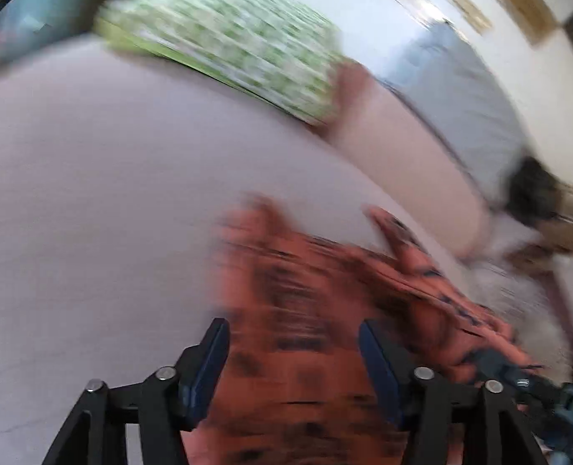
In this image, the depth of the point at (240,340) is roughly 14.8 cm.
Relative to the camera, the point at (192,331) sits at a depth of 15.4 cm.
The depth of the point at (391,377) is 7.0 cm.
In the real scene, the point at (292,285) and the point at (240,340) are separated by 6.9 cm, point to point.
